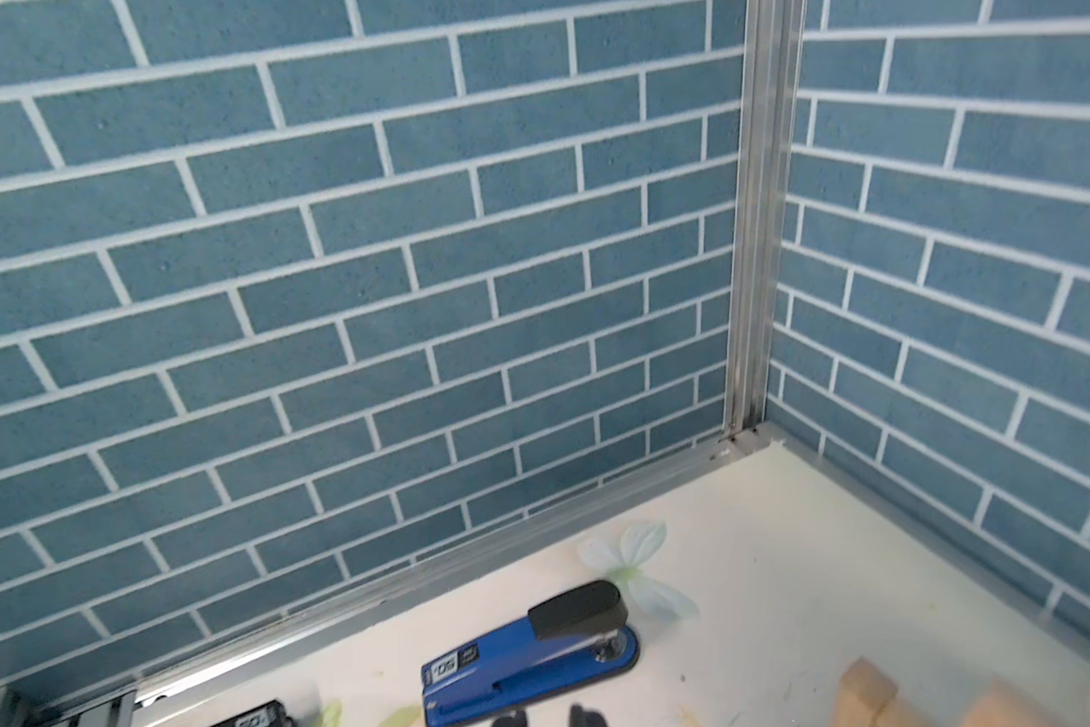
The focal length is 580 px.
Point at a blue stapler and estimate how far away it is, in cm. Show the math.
Position in the image: (565, 647)
Edge pixels: (422, 689), (626, 620)
Size in pixels = √((626 − 422)² + (689 − 620)²) = 215 px
True size ≈ 14.4 cm
Distance = focal length × true size ÷ size in pixels = 580 × 14.4 ÷ 215 = 38.8 cm
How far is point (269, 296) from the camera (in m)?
0.420
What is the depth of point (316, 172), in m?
0.397
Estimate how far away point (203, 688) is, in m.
0.465
